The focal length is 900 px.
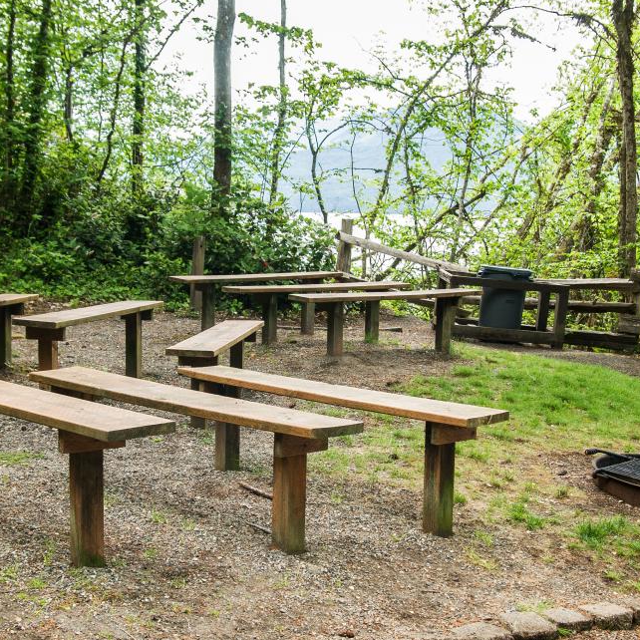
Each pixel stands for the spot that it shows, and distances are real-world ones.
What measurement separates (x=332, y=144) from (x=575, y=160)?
4.56 meters

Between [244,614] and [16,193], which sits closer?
[244,614]

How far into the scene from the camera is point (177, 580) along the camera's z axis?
3.43 m

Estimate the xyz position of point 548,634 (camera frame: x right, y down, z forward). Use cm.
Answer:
(84, 116, 332)

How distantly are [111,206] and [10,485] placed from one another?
880 centimetres

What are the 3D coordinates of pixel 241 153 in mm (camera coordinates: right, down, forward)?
(-1103, -2345, 12709)

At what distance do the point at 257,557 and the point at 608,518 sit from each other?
6.54ft

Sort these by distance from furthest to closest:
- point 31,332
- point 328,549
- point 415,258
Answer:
point 415,258, point 31,332, point 328,549

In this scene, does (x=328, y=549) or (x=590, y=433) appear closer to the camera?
(x=328, y=549)

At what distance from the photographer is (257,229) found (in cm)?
1234

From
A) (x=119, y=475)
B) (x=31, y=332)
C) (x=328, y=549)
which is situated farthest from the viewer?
(x=31, y=332)

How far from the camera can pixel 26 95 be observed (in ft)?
38.9

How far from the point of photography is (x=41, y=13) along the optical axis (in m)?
12.0

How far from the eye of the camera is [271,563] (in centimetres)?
369

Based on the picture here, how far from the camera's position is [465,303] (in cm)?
1315

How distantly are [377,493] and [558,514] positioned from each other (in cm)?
95

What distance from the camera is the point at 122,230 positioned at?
12512 mm

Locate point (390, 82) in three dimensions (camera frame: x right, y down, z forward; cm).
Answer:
(107, -365, 1402)

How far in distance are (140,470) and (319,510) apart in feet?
3.49

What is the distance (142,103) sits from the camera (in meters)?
14.0

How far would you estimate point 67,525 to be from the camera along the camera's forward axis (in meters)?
3.89

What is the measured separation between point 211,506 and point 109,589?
112cm
